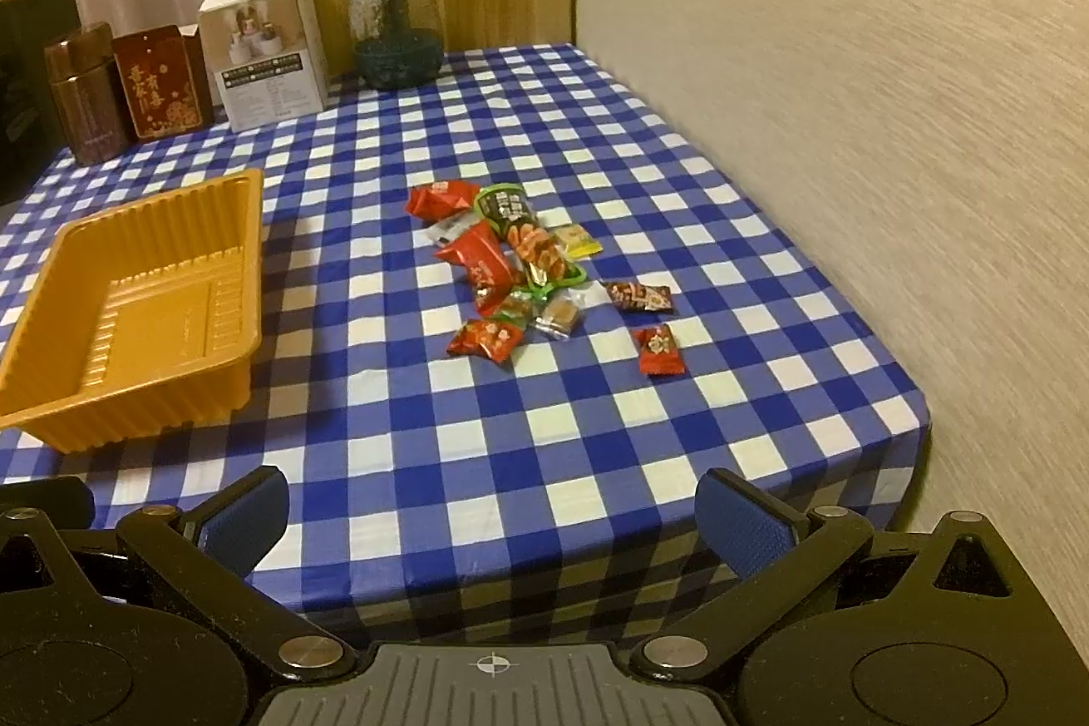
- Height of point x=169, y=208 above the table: 0.049 m
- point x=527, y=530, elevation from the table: 0.000 m
